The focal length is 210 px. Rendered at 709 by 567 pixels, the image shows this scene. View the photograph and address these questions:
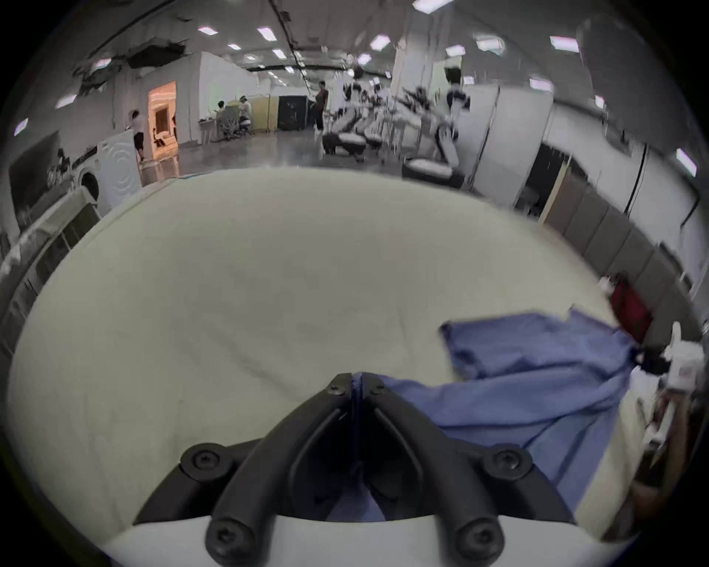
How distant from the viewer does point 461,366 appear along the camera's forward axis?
0.631ft

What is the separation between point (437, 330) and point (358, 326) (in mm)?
93

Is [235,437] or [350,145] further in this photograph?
[350,145]

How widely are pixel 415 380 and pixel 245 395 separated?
0.503 feet

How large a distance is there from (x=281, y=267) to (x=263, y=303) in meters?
0.064

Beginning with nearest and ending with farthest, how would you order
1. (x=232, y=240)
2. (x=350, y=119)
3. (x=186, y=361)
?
(x=186, y=361)
(x=232, y=240)
(x=350, y=119)

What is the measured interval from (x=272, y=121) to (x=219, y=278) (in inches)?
290.99

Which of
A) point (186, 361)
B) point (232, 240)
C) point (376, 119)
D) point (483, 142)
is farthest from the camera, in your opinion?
point (376, 119)

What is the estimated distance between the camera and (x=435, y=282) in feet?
0.954

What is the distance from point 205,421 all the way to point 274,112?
296.99 inches

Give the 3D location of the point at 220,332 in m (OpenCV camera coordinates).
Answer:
(-0.136, 0.049, 0.182)

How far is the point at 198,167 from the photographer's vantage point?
2.432 meters

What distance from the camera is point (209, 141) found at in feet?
13.088

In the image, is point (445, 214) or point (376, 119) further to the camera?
point (376, 119)

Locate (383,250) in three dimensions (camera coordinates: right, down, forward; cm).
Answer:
(4.5, -5.3, 32.7)

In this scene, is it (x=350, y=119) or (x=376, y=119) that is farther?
(x=376, y=119)

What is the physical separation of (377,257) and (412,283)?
0.218 feet

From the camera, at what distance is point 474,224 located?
0.501 meters

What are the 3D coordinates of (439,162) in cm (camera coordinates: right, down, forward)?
(95.8, -136.6, 198.3)

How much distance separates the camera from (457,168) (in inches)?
78.64

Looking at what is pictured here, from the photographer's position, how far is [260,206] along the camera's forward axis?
0.387 metres

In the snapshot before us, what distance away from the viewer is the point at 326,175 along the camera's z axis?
23.65 inches

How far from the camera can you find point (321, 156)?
2.956 meters
